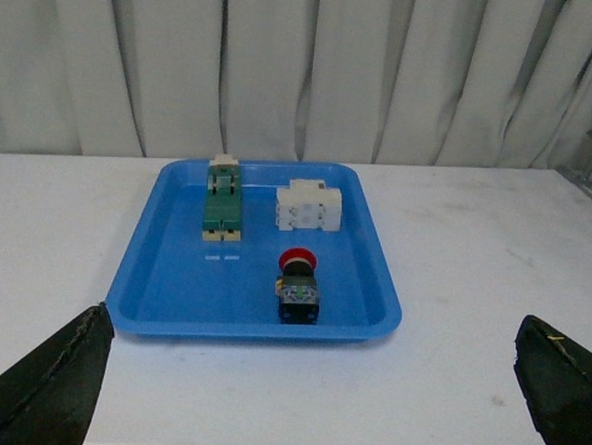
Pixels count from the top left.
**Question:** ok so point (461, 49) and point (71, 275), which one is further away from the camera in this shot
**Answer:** Point (461, 49).

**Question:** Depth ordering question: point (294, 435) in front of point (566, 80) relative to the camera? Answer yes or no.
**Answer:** Yes.

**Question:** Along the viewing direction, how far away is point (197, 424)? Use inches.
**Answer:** About 15.0 inches.

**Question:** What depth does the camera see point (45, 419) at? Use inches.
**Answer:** About 2.9 inches.

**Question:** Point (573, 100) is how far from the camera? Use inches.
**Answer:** About 27.6 inches.

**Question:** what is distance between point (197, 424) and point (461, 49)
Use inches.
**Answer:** About 22.3 inches.

